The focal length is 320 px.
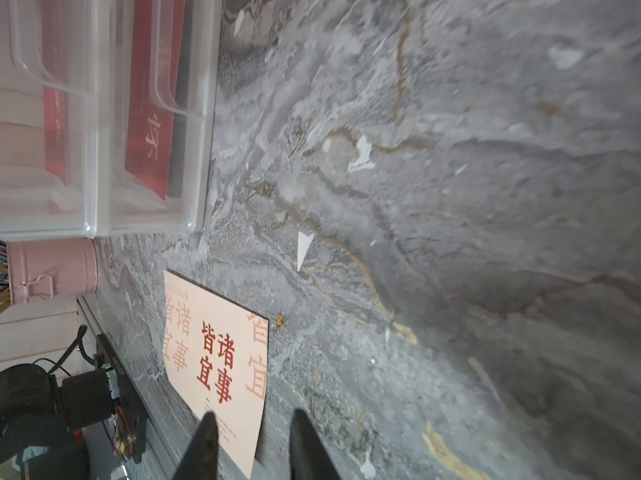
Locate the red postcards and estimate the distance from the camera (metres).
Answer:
(148, 99), 0.181 metres

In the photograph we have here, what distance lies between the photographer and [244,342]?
0.192m

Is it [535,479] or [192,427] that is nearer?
[535,479]

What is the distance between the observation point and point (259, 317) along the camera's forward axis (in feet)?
0.600

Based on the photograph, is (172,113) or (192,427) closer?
(172,113)

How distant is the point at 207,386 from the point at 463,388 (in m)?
0.181

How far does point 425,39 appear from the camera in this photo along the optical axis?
0.388 ft

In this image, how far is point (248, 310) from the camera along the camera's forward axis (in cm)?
18.9

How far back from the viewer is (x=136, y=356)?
1.100 feet

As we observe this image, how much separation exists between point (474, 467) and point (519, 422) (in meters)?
0.022

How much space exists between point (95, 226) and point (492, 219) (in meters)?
0.194

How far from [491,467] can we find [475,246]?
0.065m

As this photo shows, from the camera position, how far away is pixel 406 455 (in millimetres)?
128

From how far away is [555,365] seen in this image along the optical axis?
0.330ft

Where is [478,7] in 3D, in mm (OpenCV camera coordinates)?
(45, -65, 109)

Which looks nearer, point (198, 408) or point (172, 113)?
point (172, 113)

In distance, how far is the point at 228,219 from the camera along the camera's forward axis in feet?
0.655

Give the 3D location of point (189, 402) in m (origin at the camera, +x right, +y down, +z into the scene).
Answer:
(-0.110, 0.127, 0.244)
